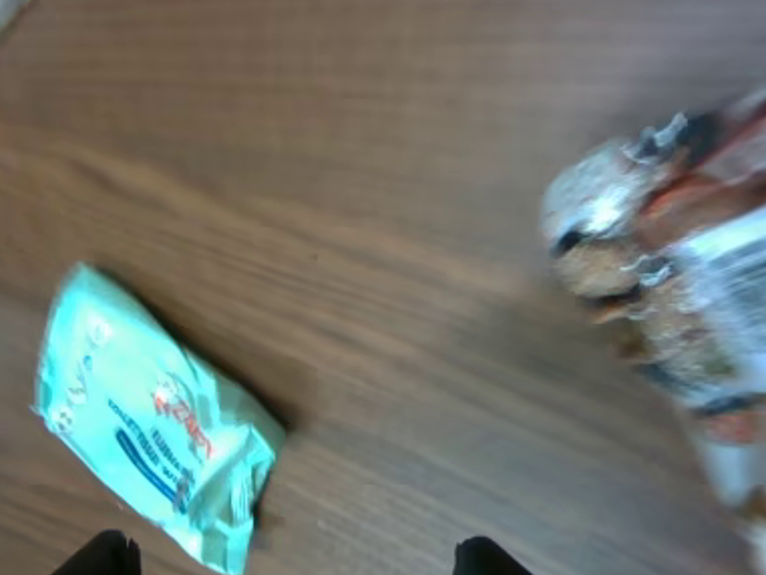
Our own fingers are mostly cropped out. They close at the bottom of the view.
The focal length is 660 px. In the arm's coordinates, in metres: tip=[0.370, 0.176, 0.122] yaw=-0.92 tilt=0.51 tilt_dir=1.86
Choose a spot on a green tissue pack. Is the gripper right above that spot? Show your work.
Green tissue pack: at (171, 433)
Where the gripper would land: (502, 354)
Error right in the picture: about -0.114 m
Error up in the picture: about -0.042 m
Picture right, in the arm's axes = (cos(yaw), sin(yaw)) = (cos(-0.92), sin(-0.92)) = (0.606, -0.796)
Picture up, in the arm's axes = (-sin(yaw), cos(yaw)) = (0.796, 0.606)
Move = error right * picture right + error up * picture up = -0.114 * (0.606, -0.796) + (-0.042) * (0.796, 0.606) = (-0.103, 0.065) m
Target = tip + move = (0.370, 0.176) + (-0.103, 0.065) = (0.267, 0.241) m
Length of the move = sqrt((-0.103)^2 + 0.065^2) = 0.122 m
Lined up (within 0.02 m)? 0.122 >= 0.02, so no
